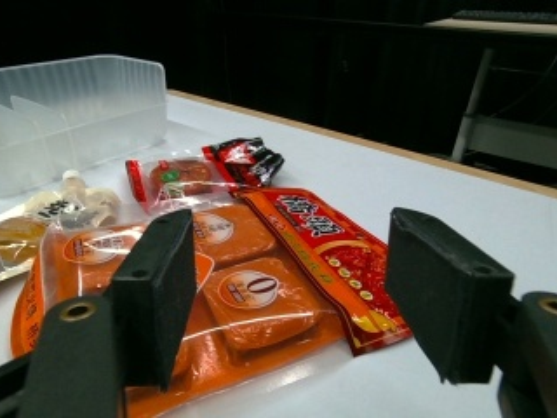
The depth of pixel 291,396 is 0.193 m.
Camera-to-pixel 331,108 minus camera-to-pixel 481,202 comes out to 1.382 m.
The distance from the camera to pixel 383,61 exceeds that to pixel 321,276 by 1.809 m.
